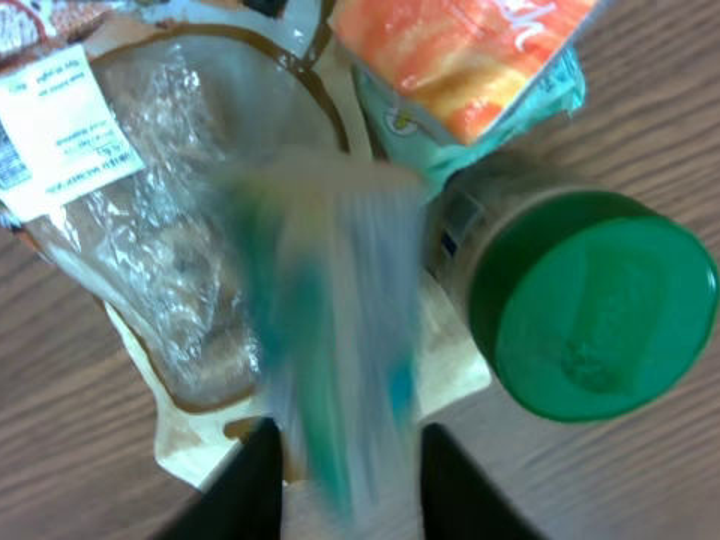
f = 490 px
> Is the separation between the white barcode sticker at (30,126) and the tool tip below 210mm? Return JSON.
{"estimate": true}
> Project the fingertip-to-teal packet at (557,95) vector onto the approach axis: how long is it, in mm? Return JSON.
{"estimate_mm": 86}
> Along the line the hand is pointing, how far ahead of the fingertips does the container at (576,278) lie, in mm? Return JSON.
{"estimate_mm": 42}
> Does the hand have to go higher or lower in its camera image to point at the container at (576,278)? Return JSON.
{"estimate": "up"}
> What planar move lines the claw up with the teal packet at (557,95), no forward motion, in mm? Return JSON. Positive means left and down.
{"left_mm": -59, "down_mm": -58}
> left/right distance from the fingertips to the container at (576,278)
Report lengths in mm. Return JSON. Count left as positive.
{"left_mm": -55}
